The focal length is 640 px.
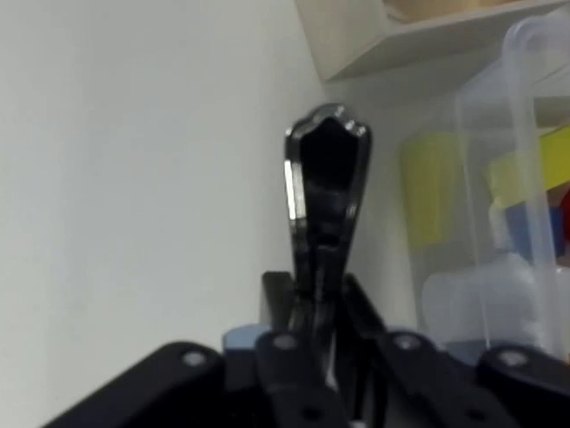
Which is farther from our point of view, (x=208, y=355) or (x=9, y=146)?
(x=9, y=146)

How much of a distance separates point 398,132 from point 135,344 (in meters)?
0.199

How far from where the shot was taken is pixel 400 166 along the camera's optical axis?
388 millimetres

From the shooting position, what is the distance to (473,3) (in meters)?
0.426

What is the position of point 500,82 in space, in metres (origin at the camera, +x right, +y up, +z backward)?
(0.093, 0.057, -0.301)

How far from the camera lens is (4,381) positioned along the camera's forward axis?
0.277 meters

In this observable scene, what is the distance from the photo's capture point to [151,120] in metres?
0.328

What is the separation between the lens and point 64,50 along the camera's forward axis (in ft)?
1.026

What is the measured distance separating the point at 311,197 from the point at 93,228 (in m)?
0.170

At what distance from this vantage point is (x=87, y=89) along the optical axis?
315 millimetres

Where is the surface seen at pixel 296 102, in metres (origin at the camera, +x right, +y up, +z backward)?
(0.006, 0.063, -0.367)

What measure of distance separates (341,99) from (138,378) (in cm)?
29.2

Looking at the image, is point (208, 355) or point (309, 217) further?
point (309, 217)

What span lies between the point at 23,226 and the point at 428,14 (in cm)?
27.2

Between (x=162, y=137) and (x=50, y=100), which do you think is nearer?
(x=50, y=100)

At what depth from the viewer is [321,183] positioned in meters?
0.169

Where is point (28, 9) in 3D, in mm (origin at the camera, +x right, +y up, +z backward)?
(-127, 102, -307)

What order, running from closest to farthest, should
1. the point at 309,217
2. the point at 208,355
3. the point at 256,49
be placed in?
the point at 208,355
the point at 309,217
the point at 256,49

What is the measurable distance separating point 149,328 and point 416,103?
0.210 m

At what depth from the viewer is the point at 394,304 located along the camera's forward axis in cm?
37.5

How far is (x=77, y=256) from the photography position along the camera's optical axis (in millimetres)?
300

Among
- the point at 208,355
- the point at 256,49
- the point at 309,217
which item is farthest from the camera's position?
the point at 256,49

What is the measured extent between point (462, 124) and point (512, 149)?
0.135 feet
